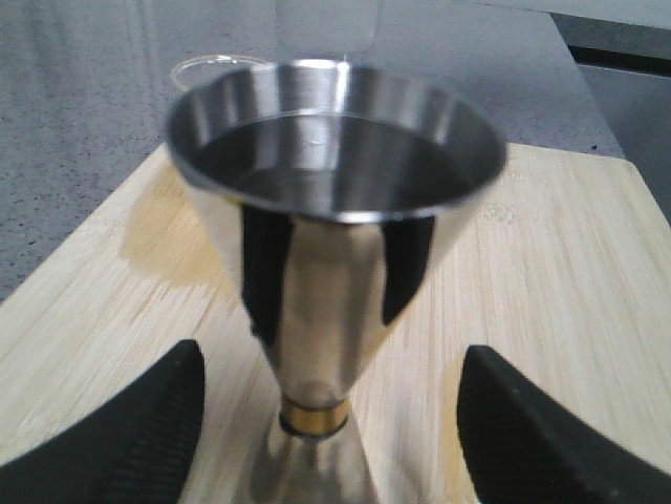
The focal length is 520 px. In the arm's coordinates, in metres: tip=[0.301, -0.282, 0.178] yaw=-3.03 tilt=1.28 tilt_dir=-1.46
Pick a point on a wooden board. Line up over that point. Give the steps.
Wooden board: pixel (556, 278)
Spot straight below the gripper: (334, 378)
Error right in the image: about 0.101 m
Error up in the image: about 0.097 m
Image right, in the arm's axes = (cos(yaw), sin(yaw)) = (cos(-3.03), sin(-3.03)) = (-0.994, -0.111)
Image up, in the arm's axes = (-sin(yaw), cos(yaw)) = (0.111, -0.994)
Move = error right * image right + error up * image up = 0.101 * (-0.994, -0.111) + 0.097 * (0.111, -0.994) = (-0.090, -0.108) m
Goal = tip + move = (0.301, -0.282) + (-0.090, -0.108) = (0.211, -0.390) m
Length of the move = sqrt((-0.090)^2 + (-0.108)^2) = 0.141 m
Lined up already (within 0.02 m)? 0.141 >= 0.02, so no
